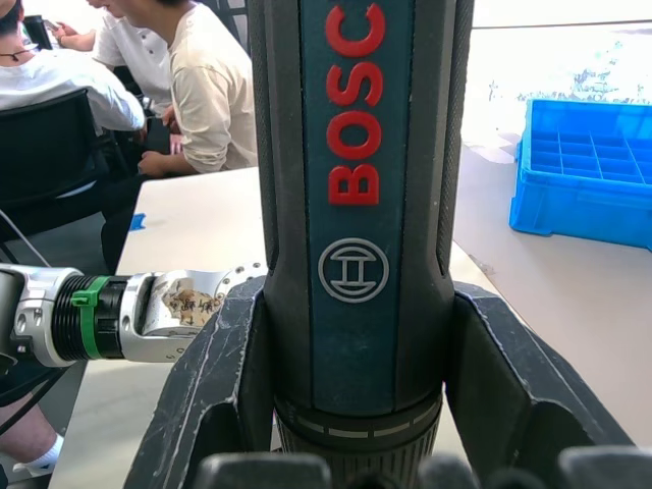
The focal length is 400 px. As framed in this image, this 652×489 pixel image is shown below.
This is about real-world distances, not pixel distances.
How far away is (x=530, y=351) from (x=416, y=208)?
28 millimetres

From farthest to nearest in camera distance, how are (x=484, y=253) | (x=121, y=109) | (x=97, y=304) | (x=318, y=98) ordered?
(x=121, y=109) → (x=484, y=253) → (x=97, y=304) → (x=318, y=98)

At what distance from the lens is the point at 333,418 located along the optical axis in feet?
0.249

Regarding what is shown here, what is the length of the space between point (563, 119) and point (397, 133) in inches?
25.50

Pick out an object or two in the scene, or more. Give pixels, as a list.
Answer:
- table [204, 219]

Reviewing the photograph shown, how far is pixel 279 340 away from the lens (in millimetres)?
75

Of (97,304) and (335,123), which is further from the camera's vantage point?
(97,304)

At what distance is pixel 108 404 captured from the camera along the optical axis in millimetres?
300

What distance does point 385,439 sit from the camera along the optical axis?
0.077 metres

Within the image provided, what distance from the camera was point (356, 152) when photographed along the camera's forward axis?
2.42 inches

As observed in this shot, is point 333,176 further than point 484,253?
No

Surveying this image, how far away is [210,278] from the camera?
27.6cm

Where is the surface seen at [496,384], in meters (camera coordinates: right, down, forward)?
(0.026, 0.022, 0.063)

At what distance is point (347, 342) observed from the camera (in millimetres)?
73

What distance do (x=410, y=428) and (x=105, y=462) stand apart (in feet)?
0.897

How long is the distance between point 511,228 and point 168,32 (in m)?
0.905

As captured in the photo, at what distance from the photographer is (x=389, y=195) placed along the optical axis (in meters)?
0.063

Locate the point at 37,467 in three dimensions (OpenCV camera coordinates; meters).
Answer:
(-0.654, 0.490, 0.880)
